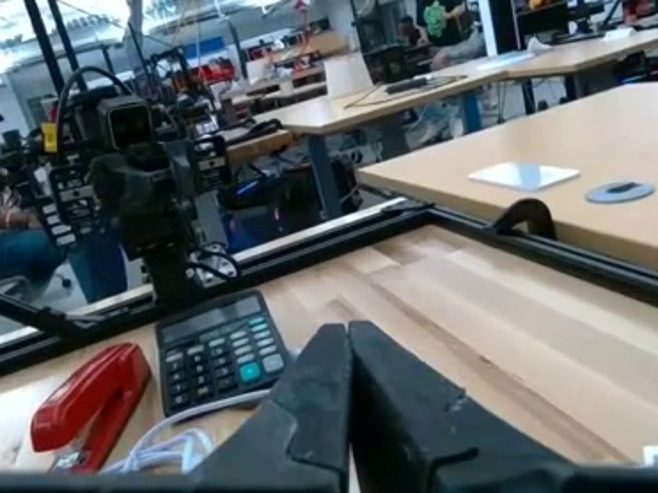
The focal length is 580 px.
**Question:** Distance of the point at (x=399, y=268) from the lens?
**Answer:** 68.7 centimeters

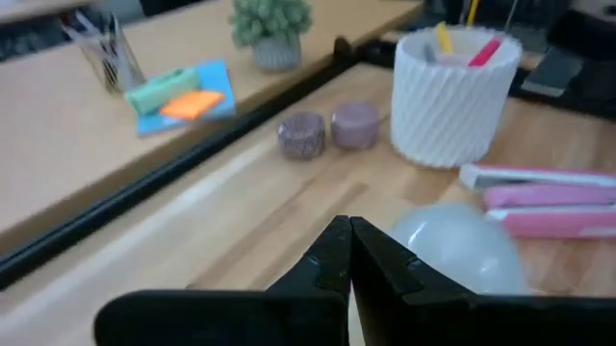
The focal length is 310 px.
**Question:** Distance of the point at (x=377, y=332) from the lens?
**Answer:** 7.0 centimeters

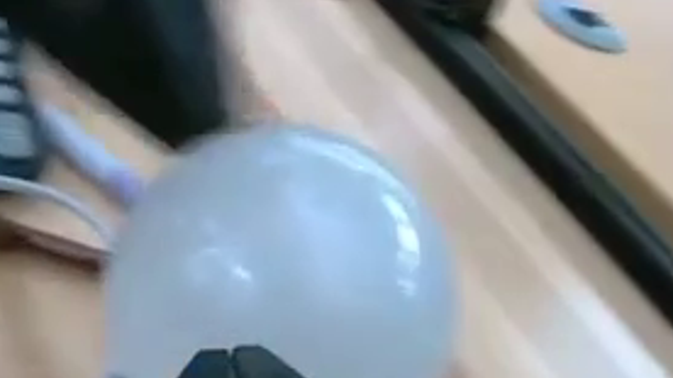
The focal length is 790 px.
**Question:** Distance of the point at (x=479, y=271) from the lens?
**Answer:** 38.6 centimeters

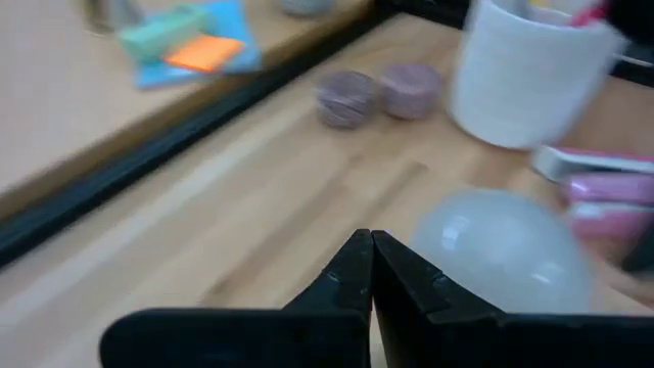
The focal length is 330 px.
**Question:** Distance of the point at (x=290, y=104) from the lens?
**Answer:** 38.8 centimeters

